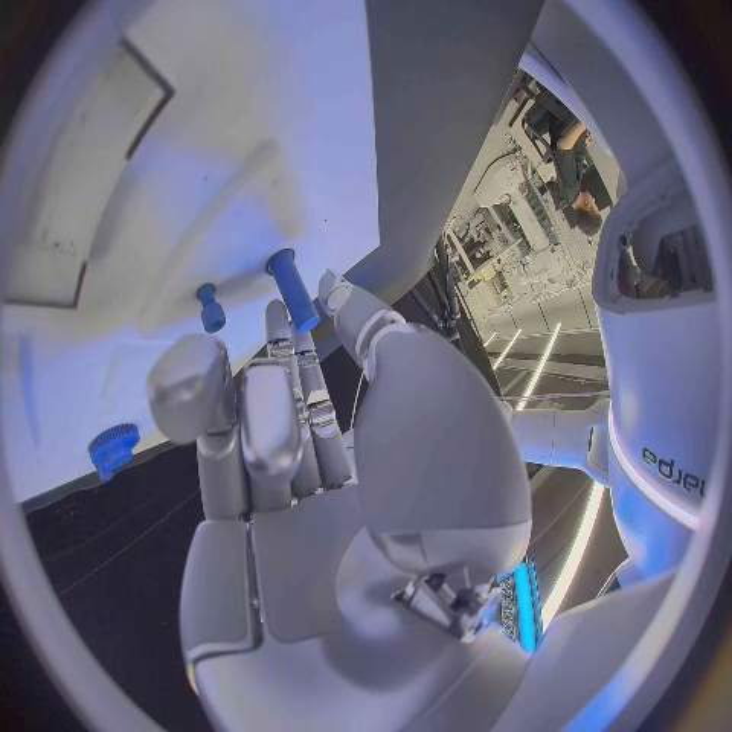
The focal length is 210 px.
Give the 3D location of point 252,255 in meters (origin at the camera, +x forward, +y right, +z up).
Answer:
(0.106, -0.063, 0.052)

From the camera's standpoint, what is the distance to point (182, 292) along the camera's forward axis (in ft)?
0.274

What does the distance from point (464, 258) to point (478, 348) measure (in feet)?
6.499

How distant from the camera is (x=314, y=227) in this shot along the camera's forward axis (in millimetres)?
127

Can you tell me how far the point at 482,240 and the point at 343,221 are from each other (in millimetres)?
3839

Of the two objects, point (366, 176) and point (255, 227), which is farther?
point (366, 176)

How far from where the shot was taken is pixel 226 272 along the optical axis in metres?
0.099

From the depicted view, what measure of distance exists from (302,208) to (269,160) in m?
0.038

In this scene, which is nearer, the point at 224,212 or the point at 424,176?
the point at 224,212

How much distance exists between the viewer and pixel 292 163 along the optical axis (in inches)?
3.00

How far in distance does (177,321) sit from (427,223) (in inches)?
11.69

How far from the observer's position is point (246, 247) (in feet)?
0.320

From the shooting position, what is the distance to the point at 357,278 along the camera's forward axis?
26.1cm

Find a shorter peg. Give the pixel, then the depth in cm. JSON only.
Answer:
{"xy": [208, 305], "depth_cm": 9.1}

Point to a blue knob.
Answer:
(110, 449)

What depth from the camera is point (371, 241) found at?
0.199m

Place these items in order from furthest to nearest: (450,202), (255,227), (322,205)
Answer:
(450,202)
(322,205)
(255,227)

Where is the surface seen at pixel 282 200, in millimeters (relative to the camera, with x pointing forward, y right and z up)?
(91, -40, 69)

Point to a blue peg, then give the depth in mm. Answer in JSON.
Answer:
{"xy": [292, 288], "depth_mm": 115}

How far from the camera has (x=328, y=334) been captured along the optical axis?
1.420ft
